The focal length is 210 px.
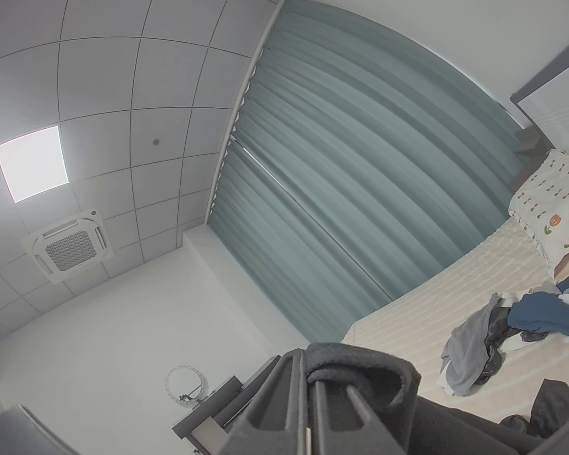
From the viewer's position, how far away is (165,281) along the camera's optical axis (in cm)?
299.2

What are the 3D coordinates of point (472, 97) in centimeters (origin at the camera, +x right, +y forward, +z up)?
(118.4, 91.2, 87.5)

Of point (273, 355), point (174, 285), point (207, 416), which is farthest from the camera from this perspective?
point (174, 285)

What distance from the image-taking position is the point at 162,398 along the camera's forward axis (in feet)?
6.35

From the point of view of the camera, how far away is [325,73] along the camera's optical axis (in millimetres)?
1508

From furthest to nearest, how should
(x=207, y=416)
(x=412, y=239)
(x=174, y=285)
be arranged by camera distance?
1. (x=174, y=285)
2. (x=207, y=416)
3. (x=412, y=239)

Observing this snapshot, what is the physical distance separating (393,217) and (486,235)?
2.377 feet

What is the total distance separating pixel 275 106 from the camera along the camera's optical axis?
75.82 inches

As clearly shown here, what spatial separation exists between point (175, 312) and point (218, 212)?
5.391 feet

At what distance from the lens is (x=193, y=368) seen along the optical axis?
2331mm

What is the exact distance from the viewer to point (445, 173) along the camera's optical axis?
118.3cm

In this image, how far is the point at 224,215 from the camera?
121.54 inches

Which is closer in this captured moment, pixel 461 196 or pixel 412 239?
pixel 461 196

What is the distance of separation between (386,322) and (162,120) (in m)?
2.54

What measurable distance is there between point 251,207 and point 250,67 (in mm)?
1601

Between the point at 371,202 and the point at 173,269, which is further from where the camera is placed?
the point at 173,269

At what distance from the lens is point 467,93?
923 millimetres

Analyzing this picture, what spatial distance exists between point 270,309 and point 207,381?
4.425 ft

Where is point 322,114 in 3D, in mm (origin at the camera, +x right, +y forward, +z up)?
(310, 1652, 969)

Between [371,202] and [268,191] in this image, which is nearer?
[371,202]

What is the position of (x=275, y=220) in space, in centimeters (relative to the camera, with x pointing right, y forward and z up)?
(-10.5, 240.9, 8.3)

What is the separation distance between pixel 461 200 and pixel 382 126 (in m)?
0.78

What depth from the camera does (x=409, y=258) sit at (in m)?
1.53
